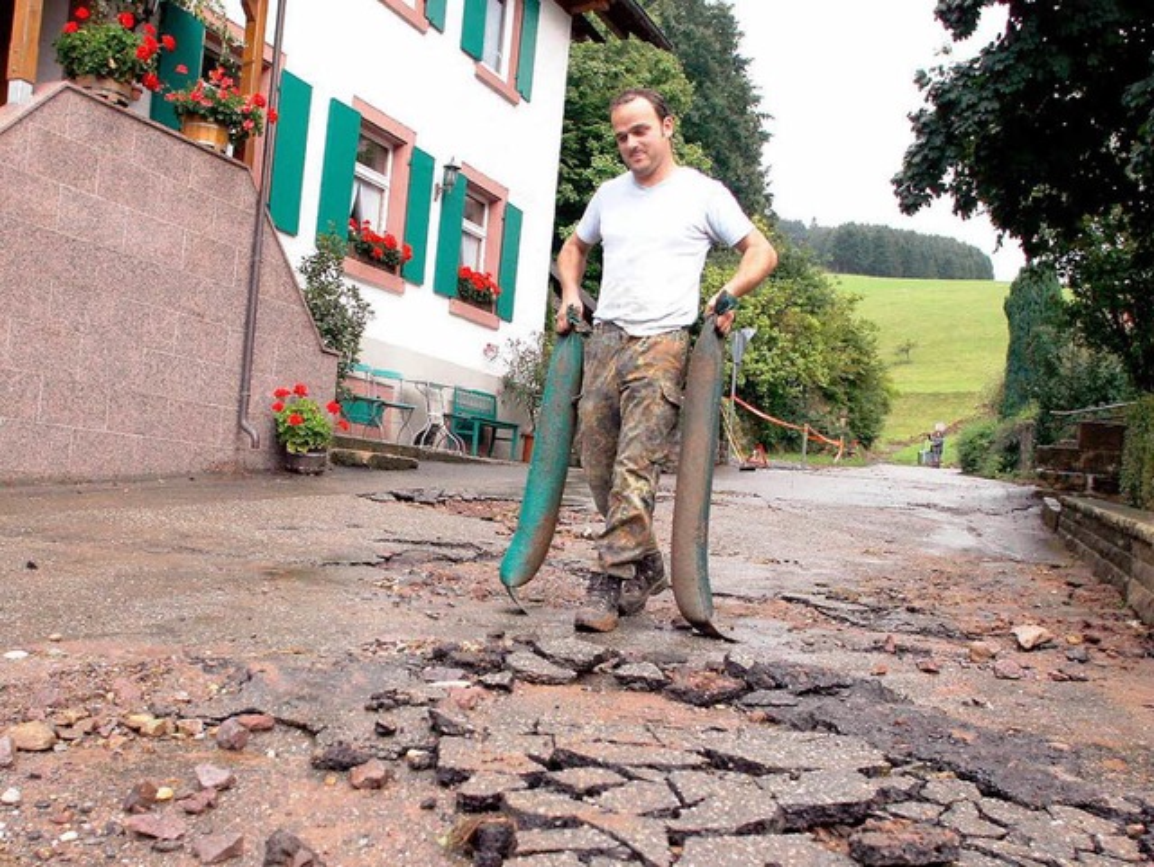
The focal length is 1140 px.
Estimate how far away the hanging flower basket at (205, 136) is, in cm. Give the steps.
Opposite edges: (181, 121), (229, 143)
Physical span ≈ 38.9 cm
Span in pixels = √((229 − 181)² + (143 − 121)²) = 53 px
Depth = focal length × physical span / span in pixels = 1140 × 38.9 / 53 = 836.7 cm
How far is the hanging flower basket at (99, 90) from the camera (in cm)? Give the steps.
Opposite edges: (75, 78), (134, 100)
Physical span ≈ 41.6 cm
Span in pixels = √((134 − 75)² + (100 − 78)²) = 63 px
Depth = focal length × physical span / span in pixels = 1140 × 41.6 / 63 = 752.8 cm
